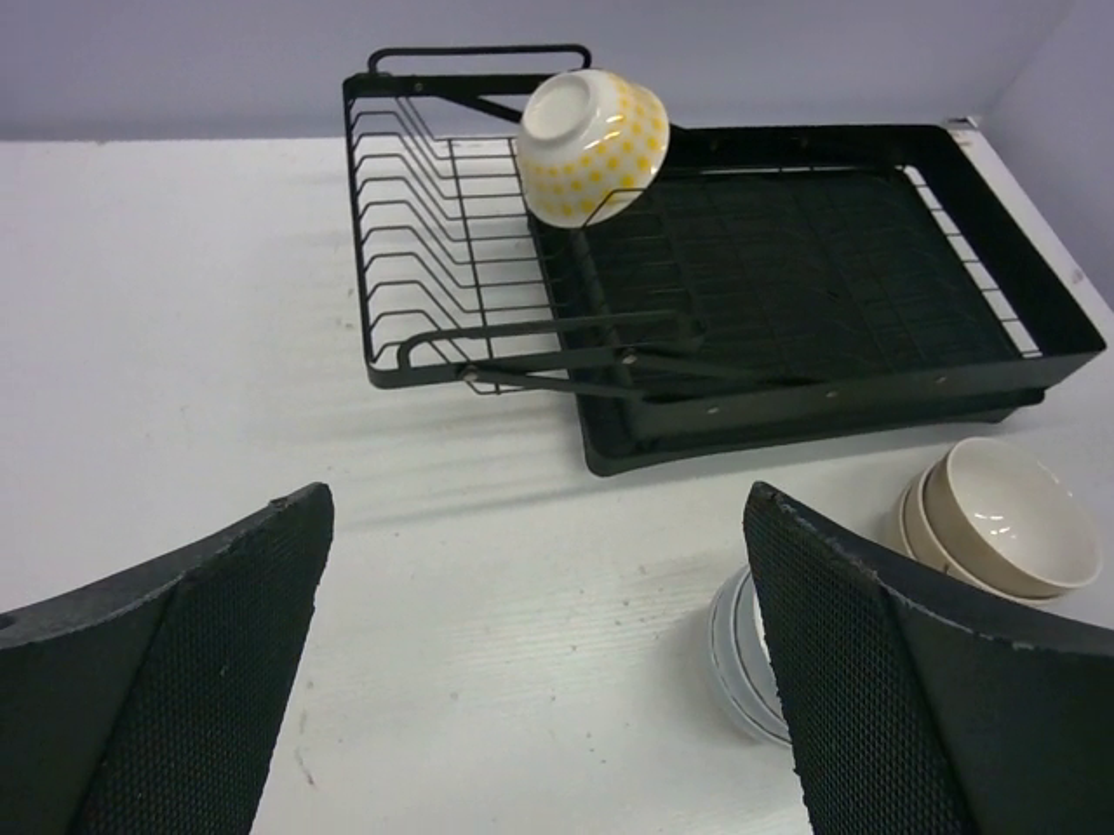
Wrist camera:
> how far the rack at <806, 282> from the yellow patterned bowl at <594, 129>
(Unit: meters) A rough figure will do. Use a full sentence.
The straight-line distance between the rack at <806, 282> and the yellow patterned bowl at <594, 129> is 0.29 m.
